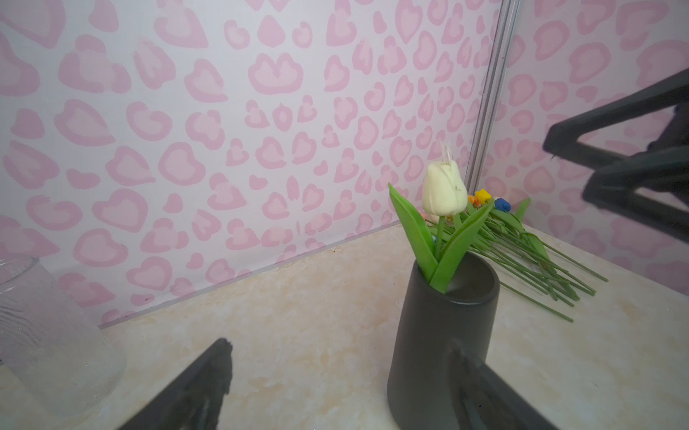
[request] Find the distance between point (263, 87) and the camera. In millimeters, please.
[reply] 445 millimeters
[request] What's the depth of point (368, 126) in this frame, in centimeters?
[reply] 57.0 centimeters
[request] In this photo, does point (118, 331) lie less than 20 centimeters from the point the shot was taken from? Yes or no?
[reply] No
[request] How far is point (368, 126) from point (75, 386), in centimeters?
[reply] 63.8 centimeters
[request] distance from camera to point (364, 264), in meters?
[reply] 0.548 meters
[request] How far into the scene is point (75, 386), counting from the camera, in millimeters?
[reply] 316 millimeters
